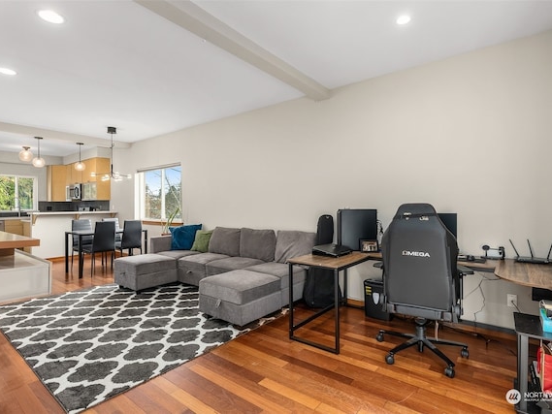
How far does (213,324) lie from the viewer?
3211 mm

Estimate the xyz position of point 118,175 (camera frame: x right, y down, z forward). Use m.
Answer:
(-3.67, -0.72, 7.27)

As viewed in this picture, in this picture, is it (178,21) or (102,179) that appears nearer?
(178,21)

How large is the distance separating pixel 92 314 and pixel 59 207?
606 cm

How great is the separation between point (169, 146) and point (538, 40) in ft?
18.5

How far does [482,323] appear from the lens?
3.10 meters

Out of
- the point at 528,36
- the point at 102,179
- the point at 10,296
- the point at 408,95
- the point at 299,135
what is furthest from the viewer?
the point at 102,179

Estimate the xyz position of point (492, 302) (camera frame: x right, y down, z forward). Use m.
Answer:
(2.05, 0.90, 3.06)

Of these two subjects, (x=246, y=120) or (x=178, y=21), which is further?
(x=246, y=120)

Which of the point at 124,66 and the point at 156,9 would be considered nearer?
the point at 156,9

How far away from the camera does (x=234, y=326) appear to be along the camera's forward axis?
3.17m

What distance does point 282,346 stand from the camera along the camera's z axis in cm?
275

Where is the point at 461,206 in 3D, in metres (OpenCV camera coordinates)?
(1.83, -0.01, 3.19)

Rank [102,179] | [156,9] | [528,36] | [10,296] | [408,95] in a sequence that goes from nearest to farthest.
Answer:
[10,296]
[156,9]
[528,36]
[408,95]
[102,179]

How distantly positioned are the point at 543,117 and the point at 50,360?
459cm

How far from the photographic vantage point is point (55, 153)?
854 centimetres

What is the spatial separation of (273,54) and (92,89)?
7.92 feet

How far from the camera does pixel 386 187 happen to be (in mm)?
3627

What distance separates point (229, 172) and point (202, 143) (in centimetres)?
89

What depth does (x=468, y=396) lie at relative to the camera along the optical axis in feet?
6.83

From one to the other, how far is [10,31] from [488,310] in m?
4.96

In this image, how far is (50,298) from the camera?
4016 mm

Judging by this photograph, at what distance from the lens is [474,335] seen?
2.99m
